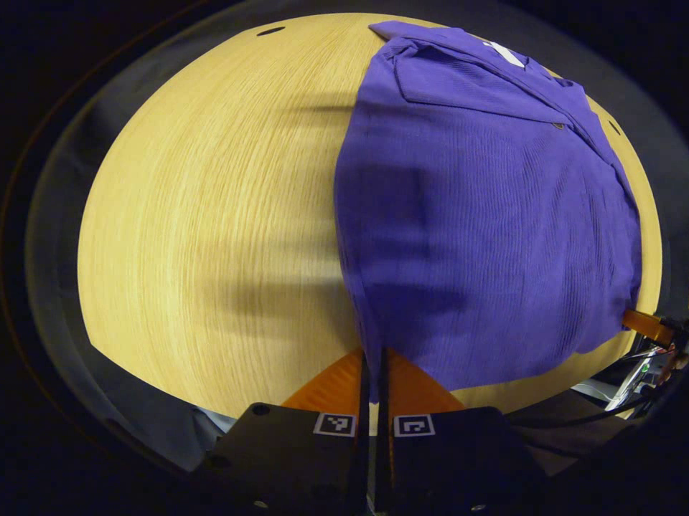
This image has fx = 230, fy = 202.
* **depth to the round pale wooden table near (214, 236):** 0.14 metres.
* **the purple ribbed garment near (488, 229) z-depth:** 0.12 metres.
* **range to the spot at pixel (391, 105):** 0.13 metres.
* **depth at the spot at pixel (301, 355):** 0.14 metres.
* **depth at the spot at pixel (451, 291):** 0.13 metres.
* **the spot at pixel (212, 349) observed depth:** 0.14 metres.
